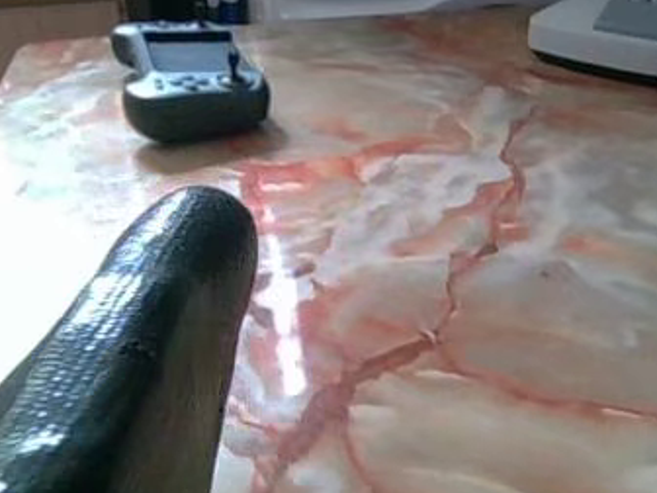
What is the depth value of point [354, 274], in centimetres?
35.7 centimetres

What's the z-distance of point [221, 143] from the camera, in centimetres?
50.0 centimetres

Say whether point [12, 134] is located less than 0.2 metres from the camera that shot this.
No

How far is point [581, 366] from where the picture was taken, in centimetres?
29.1 centimetres

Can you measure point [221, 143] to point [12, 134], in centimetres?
14.2 centimetres

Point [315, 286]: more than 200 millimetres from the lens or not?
Yes

